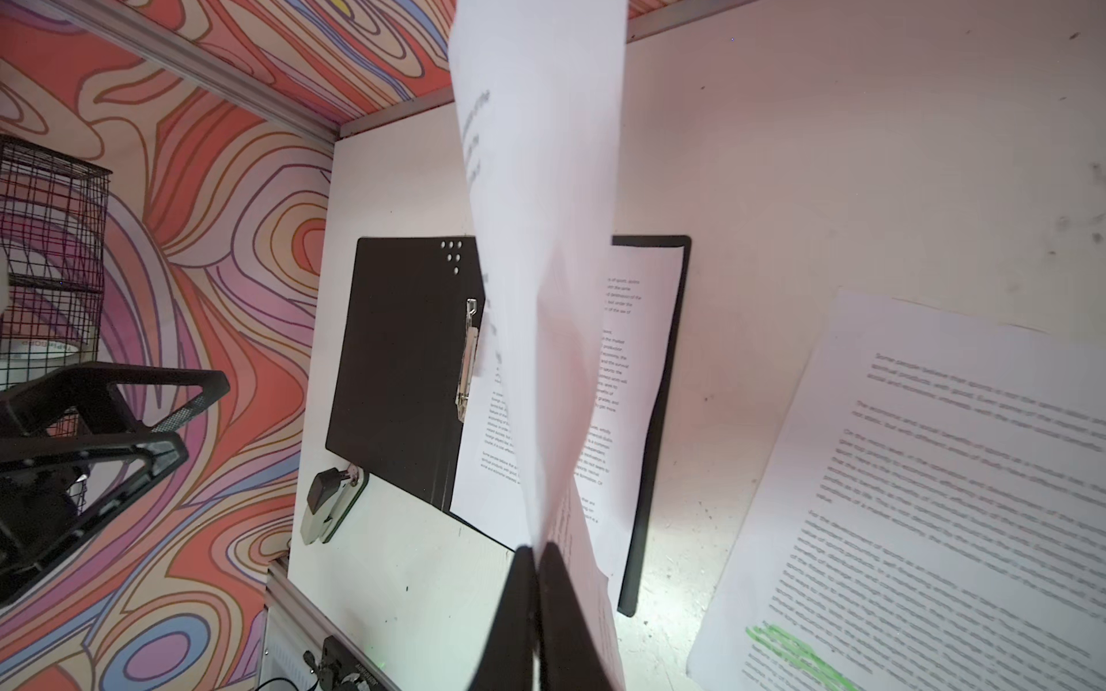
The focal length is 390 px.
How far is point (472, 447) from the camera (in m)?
0.441
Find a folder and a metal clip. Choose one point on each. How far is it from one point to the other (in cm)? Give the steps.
Folder: at (416, 289), depth ~ 51.3 cm
Metal clip: at (470, 303), depth ~ 45.2 cm
Offset across the image ~ 8.3 cm
Depth offset = 51.3 - 45.2 = 6.1 cm
Straight-line distance = sqrt(offset across the image**2 + depth offset**2) = sqrt(8.3**2 + 6.1**2) = 10.3 cm
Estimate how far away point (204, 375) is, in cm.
27.0
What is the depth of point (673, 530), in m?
0.316
